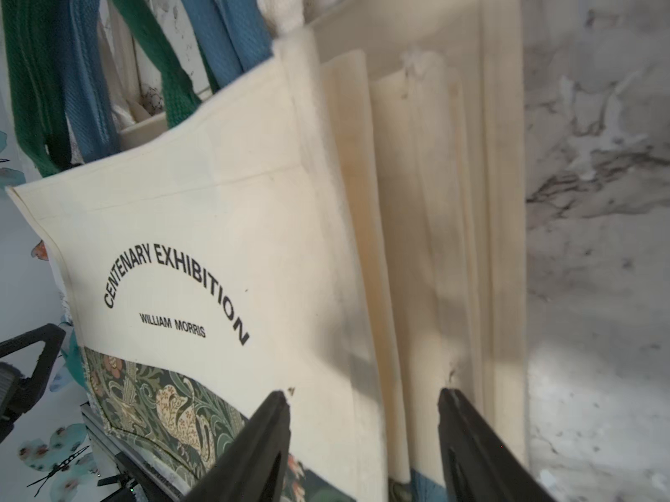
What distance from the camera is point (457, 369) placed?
0.11 meters

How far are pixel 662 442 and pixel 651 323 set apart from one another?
39 millimetres

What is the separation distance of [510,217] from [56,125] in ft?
0.90

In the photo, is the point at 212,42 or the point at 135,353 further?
the point at 135,353

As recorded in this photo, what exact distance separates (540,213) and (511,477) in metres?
0.08

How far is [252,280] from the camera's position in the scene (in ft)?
0.42

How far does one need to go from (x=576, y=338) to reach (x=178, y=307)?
0.20 metres

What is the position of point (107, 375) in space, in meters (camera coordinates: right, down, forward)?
(-0.235, 0.120, 0.313)

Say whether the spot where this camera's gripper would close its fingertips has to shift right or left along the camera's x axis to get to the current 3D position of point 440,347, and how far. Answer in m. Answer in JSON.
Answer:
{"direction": "right", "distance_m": 0.034}

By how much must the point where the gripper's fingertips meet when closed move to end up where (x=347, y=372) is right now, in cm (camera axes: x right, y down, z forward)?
(-0.3, -0.3, 2.3)

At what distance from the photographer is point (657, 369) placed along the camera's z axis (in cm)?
8.3

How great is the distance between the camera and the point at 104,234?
8.23 inches

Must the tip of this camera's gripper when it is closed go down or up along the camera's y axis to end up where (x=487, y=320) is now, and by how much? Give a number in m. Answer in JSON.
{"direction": "up", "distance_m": 0.024}

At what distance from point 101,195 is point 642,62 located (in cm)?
26.3

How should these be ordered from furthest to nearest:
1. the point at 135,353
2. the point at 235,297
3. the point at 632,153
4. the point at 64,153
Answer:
the point at 135,353, the point at 64,153, the point at 235,297, the point at 632,153

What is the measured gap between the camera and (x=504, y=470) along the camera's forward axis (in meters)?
0.06

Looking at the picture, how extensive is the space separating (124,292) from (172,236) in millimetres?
103

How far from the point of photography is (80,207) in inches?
8.32

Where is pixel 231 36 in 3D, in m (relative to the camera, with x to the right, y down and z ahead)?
(-0.039, -0.076, 0.110)

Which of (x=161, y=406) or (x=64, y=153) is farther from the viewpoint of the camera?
(x=161, y=406)

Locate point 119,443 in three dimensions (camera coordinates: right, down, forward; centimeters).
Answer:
(-36.0, 30.3, 50.6)

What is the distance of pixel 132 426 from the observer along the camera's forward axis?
1.053 ft

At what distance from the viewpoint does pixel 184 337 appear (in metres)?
0.19

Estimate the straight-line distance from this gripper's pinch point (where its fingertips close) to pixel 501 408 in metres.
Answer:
0.06

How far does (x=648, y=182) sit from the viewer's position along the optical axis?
0.08 m

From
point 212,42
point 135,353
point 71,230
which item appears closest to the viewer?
point 212,42

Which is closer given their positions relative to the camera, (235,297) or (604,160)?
(604,160)
